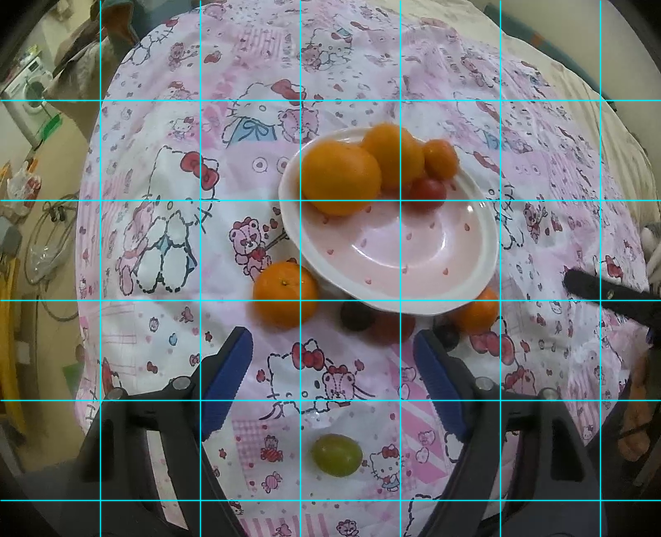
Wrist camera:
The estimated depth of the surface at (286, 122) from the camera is 0.235 m.
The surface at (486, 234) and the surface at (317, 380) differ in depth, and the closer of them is the surface at (317, 380).
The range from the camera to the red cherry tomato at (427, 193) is 0.214 m.
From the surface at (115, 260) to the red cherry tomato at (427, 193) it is 0.281 m.
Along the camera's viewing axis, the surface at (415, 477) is 0.131 m out.
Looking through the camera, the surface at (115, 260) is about 0.156 m away.
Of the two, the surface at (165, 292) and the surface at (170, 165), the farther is the surface at (170, 165).
